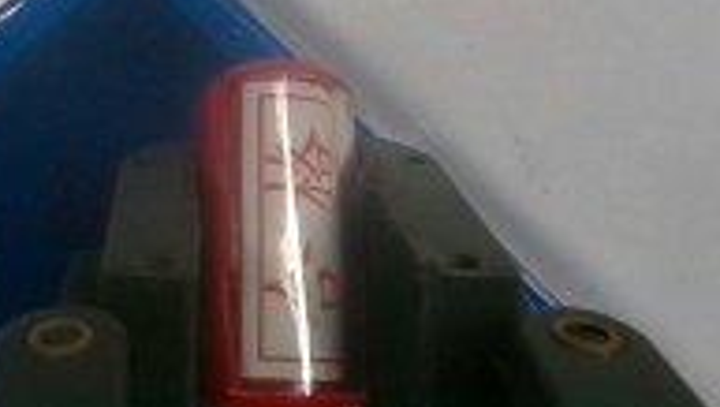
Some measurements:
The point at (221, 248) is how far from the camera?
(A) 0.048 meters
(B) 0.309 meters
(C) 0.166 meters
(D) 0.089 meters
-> D
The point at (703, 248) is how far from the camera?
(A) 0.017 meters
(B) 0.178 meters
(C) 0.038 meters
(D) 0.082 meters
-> B
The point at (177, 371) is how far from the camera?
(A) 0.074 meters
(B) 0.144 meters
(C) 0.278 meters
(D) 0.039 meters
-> A
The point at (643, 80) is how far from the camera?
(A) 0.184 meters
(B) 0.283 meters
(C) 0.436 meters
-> A
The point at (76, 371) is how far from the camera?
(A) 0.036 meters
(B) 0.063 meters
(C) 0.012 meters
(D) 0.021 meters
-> B
